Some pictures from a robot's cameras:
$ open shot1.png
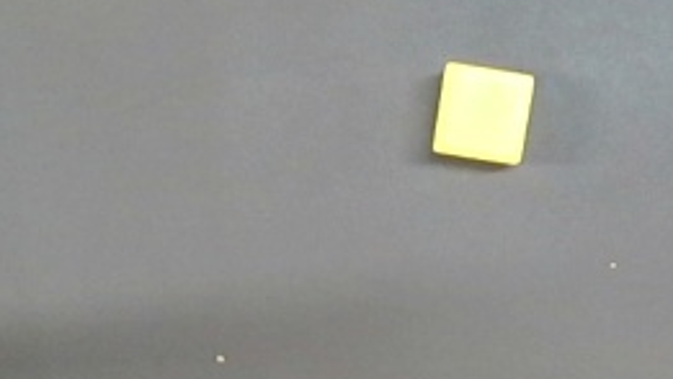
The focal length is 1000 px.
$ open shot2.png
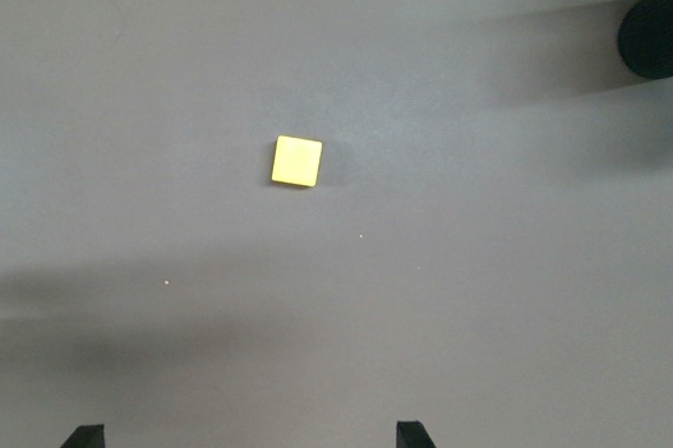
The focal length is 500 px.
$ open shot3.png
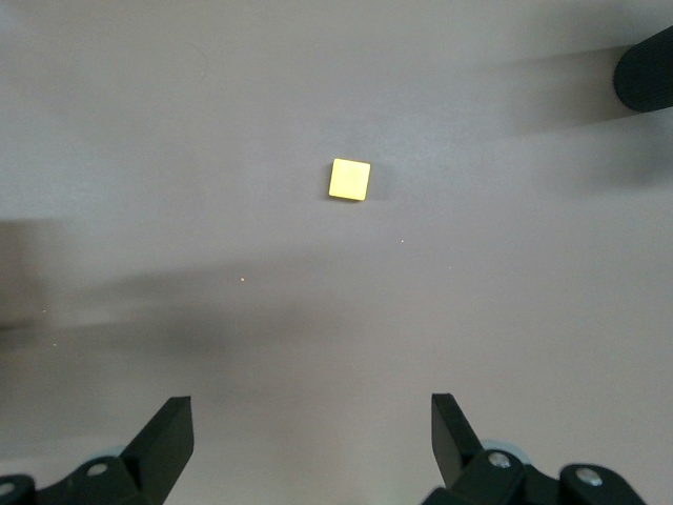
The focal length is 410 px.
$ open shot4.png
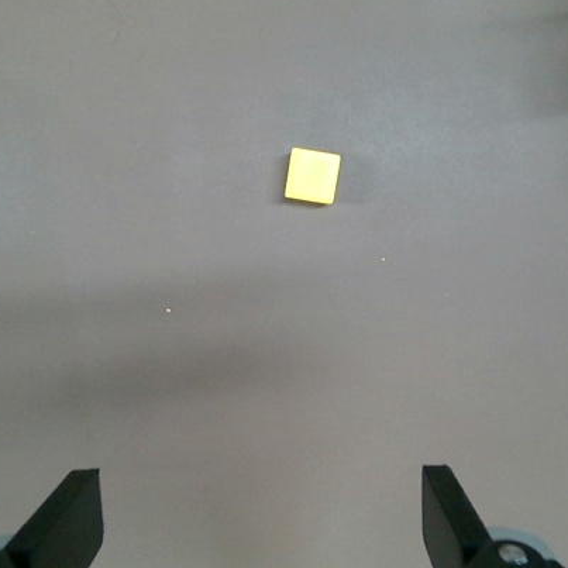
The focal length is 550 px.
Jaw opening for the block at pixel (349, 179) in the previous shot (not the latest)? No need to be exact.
about 5 cm
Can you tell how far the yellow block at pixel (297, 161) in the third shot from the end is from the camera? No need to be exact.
about 54 cm
